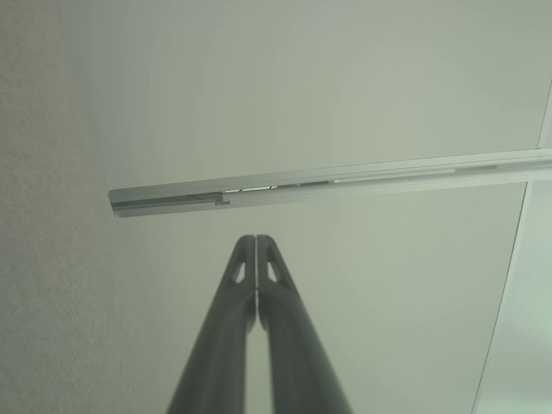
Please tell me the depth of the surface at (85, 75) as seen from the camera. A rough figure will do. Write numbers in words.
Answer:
Fifty-six centimetres.
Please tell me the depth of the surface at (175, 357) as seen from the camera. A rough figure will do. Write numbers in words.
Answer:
Eighty centimetres.
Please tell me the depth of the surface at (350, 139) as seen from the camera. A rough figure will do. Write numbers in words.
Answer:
Sixty-eight centimetres.
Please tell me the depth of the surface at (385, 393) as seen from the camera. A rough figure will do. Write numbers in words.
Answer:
Ninety-six centimetres.
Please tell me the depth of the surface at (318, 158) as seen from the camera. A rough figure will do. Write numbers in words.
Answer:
Sixty-eight centimetres.
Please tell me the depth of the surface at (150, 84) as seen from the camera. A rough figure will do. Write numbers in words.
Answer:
Fifty-eight centimetres.
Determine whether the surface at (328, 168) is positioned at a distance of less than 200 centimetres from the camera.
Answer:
Yes.
